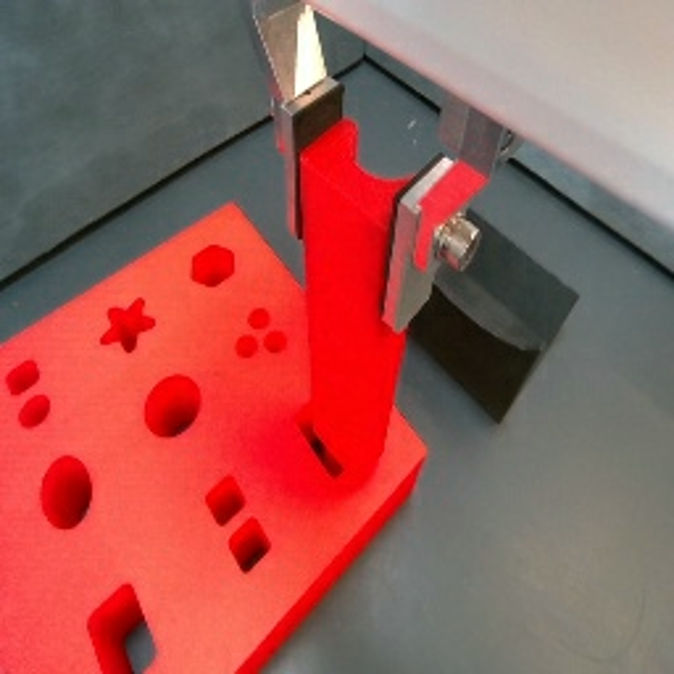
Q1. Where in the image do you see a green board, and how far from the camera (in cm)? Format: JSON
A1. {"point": null, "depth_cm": null}

